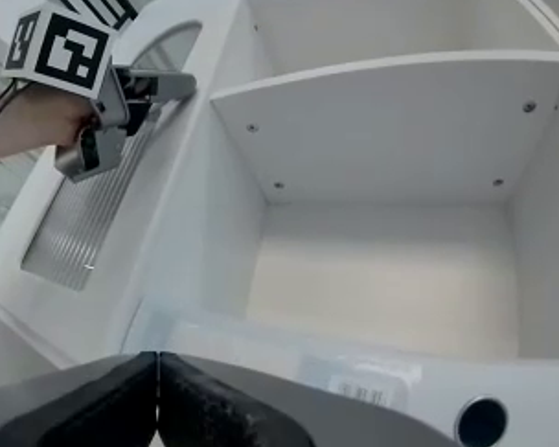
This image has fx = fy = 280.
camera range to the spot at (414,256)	41.0cm
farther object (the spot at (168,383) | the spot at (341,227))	the spot at (341,227)
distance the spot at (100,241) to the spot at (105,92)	15.0cm
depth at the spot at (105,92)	19.2cm
